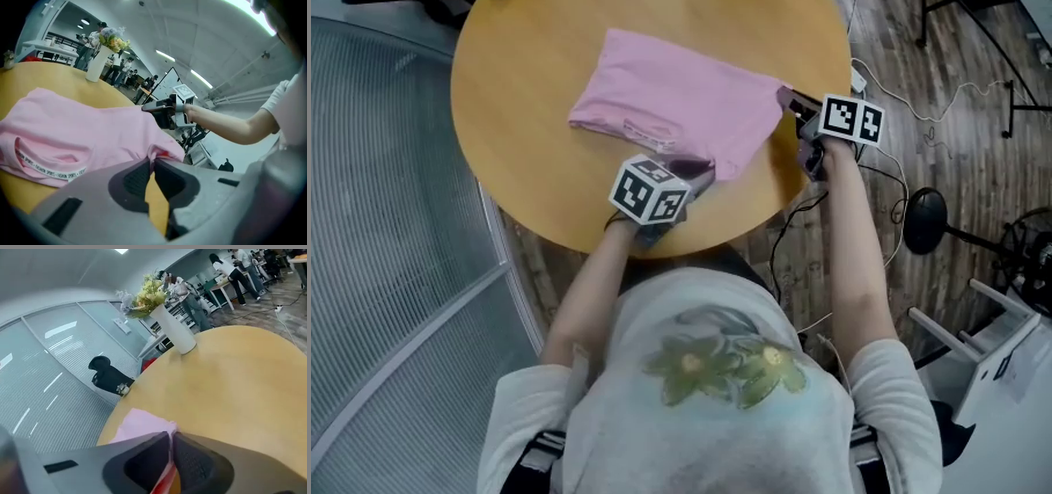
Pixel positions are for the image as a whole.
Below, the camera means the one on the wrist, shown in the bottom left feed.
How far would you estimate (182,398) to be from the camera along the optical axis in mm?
276

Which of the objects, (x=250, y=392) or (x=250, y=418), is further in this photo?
(x=250, y=392)

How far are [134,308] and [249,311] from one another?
102.52 inches

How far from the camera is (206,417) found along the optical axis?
0.575 feet

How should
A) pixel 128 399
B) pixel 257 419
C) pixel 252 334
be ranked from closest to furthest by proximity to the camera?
pixel 257 419 < pixel 252 334 < pixel 128 399

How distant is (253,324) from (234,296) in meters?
2.13

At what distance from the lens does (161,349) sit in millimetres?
2436

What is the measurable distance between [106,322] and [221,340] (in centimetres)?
236.2

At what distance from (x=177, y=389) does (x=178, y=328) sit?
26.5cm

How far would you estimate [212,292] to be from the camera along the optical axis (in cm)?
258.8

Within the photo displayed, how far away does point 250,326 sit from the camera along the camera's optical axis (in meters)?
0.24

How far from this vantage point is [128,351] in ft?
6.96

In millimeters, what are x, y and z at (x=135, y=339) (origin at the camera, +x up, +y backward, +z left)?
(788, -2589, 463)

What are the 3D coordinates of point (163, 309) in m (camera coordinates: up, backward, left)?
(0.257, -0.400, -0.034)

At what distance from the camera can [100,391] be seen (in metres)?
1.24

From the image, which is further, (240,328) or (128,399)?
(128,399)

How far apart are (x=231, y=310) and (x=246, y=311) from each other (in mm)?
601

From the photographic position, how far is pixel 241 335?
0.821ft

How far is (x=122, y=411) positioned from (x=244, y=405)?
608 millimetres

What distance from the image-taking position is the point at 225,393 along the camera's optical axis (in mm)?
178

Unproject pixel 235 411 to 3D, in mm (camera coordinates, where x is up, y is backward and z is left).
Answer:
(-67, -136, -141)

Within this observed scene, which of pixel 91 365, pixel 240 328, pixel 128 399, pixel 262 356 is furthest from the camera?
pixel 91 365

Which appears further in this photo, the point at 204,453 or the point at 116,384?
the point at 116,384
